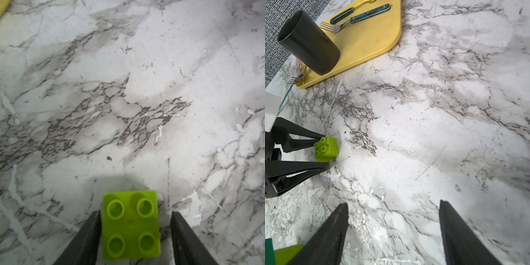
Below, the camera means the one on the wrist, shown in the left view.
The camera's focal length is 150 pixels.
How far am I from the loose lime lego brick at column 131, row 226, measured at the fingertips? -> The gap is 1.7 centimeters.
